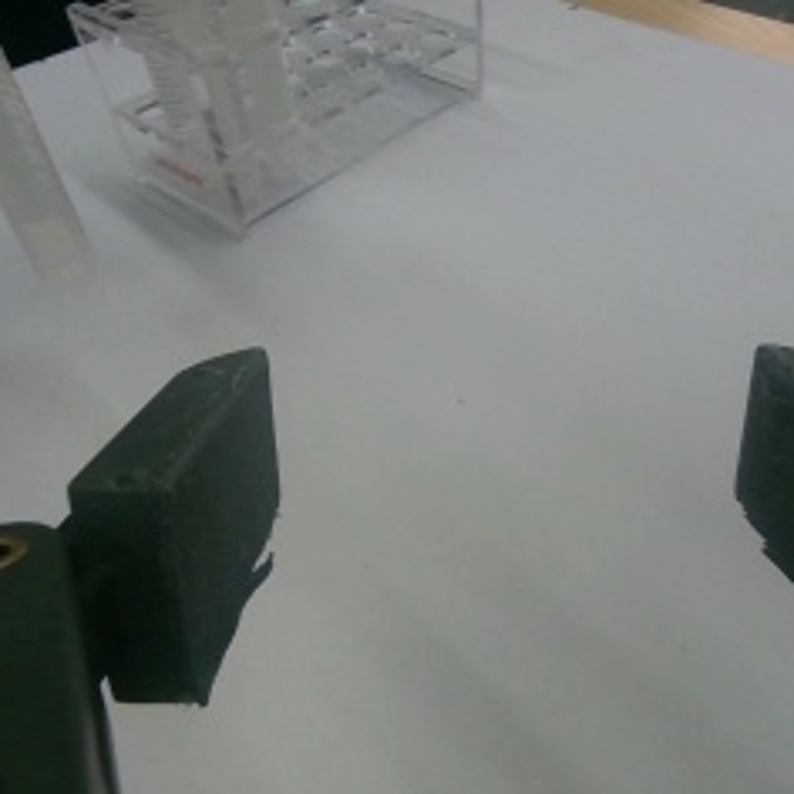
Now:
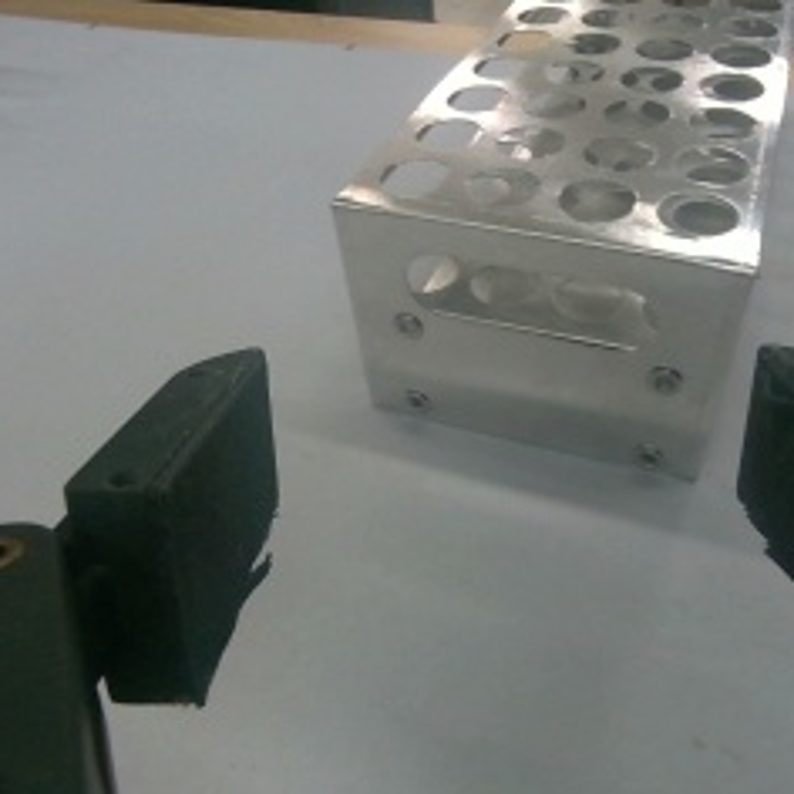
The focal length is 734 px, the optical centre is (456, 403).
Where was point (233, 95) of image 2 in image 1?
[768, 141]
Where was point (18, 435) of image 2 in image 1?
[582, 605]
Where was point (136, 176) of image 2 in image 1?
[667, 233]
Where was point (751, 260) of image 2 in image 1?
out of view
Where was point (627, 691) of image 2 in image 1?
out of view
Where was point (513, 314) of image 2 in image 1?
out of view
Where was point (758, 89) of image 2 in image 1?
out of view
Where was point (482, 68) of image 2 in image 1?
out of view
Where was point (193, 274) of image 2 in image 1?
hidden
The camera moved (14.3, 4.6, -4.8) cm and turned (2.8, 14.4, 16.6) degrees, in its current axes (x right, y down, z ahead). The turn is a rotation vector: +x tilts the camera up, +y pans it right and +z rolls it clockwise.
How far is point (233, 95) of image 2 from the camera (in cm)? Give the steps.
Match in image 1: (768, 141)
Lens distortion: small
With the camera's turn undone = (768, 141) rotated by (-2.8, -14.4, -16.6) degrees = (492, 147)
Parallax in x = 492 - 233 = 259 px
Pixels from centre = 492 - 456 = 36 px
Depth = (focal length × move right - pixels from centre × move ahead) / parallax = (734 × 14.3 - 36 × (-4.8)) / 259 = (10496.2 - (-172.8)) / 259 = 10669 / 259 = 41.2 cm
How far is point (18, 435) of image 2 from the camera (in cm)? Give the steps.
Match in image 1: (582, 605)
Lens distortion: small
With the camera's turn undone = (582, 605) rotated by (-2.8, -14.4, -16.6) degrees = (456, 621)
Parallax in x = 456 - 18 = 438 px
Pixels from centre = 456 - 456 = 0 px
Depth = (focal length × move right - pixels from centre × move ahead) / parallax = (734 × 14.3 - 0 × (-4.8)) / 438 = (10496.2 - 0) / 438 = 10496.2 / 438 = 24.0 cm
